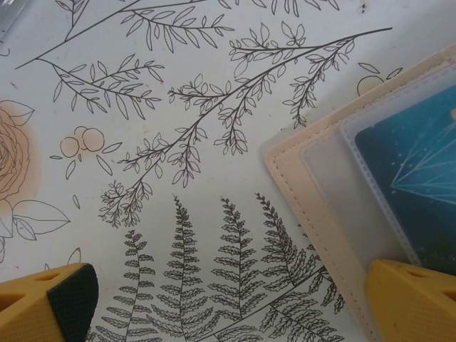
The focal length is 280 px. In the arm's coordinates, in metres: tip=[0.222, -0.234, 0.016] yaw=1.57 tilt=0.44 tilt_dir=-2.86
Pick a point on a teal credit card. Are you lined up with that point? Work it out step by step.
Teal credit card: pixel (413, 171)
Spot straight below the gripper: (234, 264)
Offset right in the picture ≈ 0.058 m
Offset up in the picture ≈ 0.034 m
Picture right, in the arm's axes = (cos(yaw), sin(yaw)) = (cos(1.57), sin(1.57)) = (0.001, 1.000)
Picture up, in the arm's axes = (-sin(yaw), cos(yaw)) = (-1.000, 0.001)
Move = offset right * picture right + offset up * picture up = 0.058 * (0.001, 1.000) + 0.034 * (-1.000, 0.001) = (-0.034, 0.058) m
Goal = tip + move = (0.222, -0.234) + (-0.034, 0.058) = (0.188, -0.176) m
Length of the move = sqrt((-0.034)^2 + 0.058^2) = 0.067 m
Lined up (within 0.02 m)? 0.067 >= 0.02, so no
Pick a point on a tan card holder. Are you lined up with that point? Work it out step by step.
Tan card holder: pixel (320, 214)
Spot straight below the gripper: (234, 264)
Offset right in the picture ≈ 0.031 m
Offset up in the picture ≈ 0.019 m
Picture right, in the arm's axes = (cos(yaw), sin(yaw)) = (cos(1.57), sin(1.57)) = (0.001, 1.000)
Picture up, in the arm's axes = (-sin(yaw), cos(yaw)) = (-1.000, 0.001)
Move = offset right * picture right + offset up * picture up = 0.031 * (0.001, 1.000) + 0.019 * (-1.000, 0.001) = (-0.019, 0.031) m
Goal = tip + move = (0.222, -0.234) + (-0.019, 0.031) = (0.203, -0.203) m
Length of the move = sqrt((-0.019)^2 + 0.031^2) = 0.036 m
Lined up (within 0.02 m)? 0.036 >= 0.02, so no
